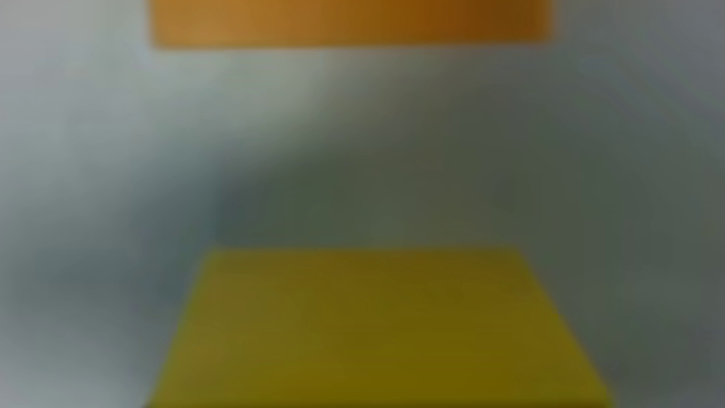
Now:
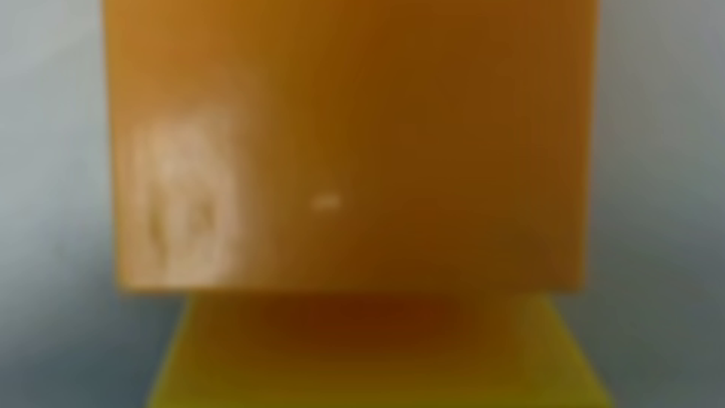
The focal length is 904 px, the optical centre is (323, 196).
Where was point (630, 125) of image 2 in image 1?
out of view
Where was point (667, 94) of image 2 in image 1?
out of view
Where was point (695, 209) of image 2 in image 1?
[683, 45]
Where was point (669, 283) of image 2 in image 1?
[659, 115]
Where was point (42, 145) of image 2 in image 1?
[98, 4]
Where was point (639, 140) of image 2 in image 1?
out of view
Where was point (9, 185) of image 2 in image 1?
[71, 41]
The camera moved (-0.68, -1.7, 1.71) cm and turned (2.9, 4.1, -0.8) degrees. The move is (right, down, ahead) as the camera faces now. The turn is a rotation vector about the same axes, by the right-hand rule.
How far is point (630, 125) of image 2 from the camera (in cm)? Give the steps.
Same point in image 1: out of view, so can't triangulate
Depth ≈ 12.7 cm
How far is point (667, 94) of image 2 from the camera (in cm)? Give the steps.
Same point in image 1: out of view, so can't triangulate
Depth ≈ 12.6 cm
